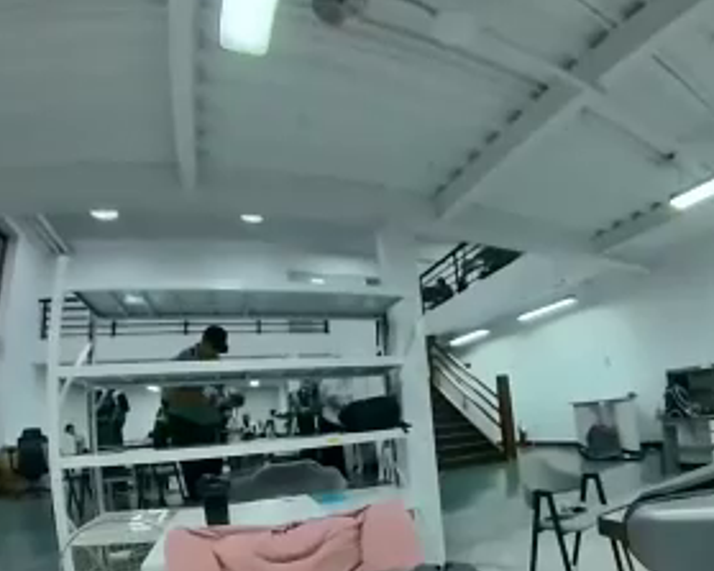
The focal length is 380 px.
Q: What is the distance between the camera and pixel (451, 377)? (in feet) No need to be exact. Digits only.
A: 16
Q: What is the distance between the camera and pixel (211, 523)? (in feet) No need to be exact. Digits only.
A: 3
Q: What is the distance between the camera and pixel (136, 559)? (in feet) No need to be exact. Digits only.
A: 7
